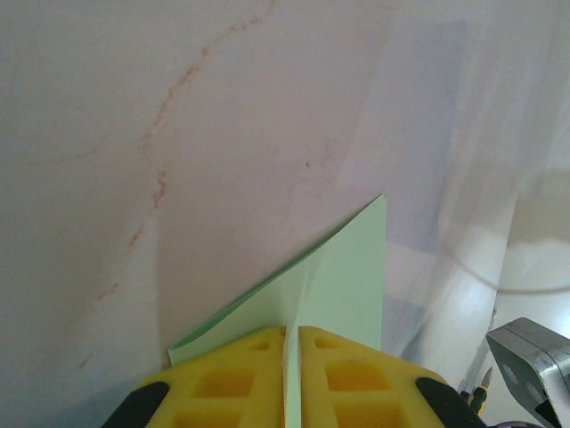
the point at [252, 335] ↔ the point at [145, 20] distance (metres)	0.068
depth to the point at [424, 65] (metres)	0.138
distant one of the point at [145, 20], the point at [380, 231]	point at [380, 231]
